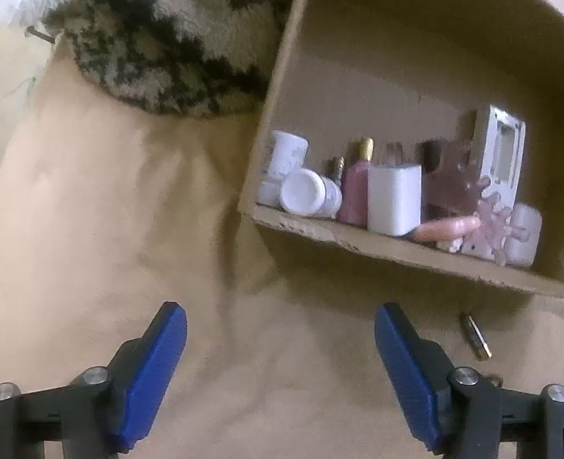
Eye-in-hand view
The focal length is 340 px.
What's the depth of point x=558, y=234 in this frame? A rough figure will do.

About 0.24 meters.

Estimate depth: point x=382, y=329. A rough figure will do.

About 0.11 meters.

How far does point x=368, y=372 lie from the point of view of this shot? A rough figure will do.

About 0.21 meters.

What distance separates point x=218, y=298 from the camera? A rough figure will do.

About 0.20 meters.

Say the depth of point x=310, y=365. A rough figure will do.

About 0.20 meters.

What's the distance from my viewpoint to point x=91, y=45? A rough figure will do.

About 0.20 meters.

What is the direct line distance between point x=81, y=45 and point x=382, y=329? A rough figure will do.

About 0.28 meters.

